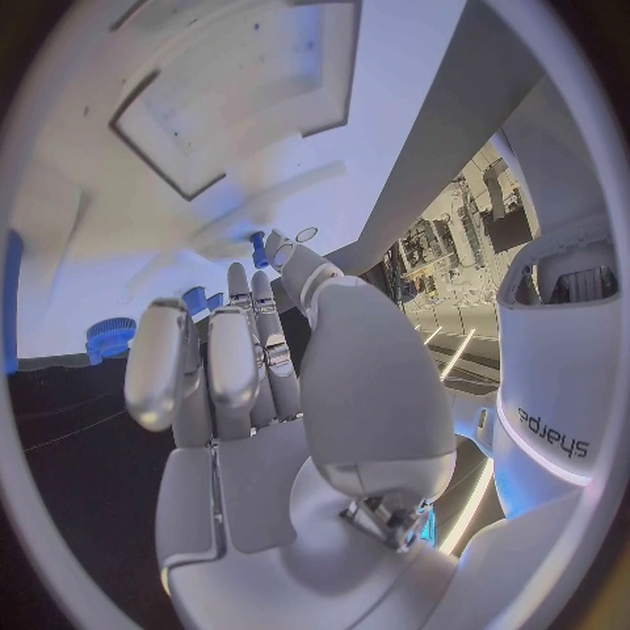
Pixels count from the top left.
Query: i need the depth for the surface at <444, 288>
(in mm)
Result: Its depth is about 2836 mm.
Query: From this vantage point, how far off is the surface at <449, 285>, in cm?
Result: Around 273.3 cm.
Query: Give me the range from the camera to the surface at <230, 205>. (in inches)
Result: The surface at <230, 205> sits about 3.5 in away.
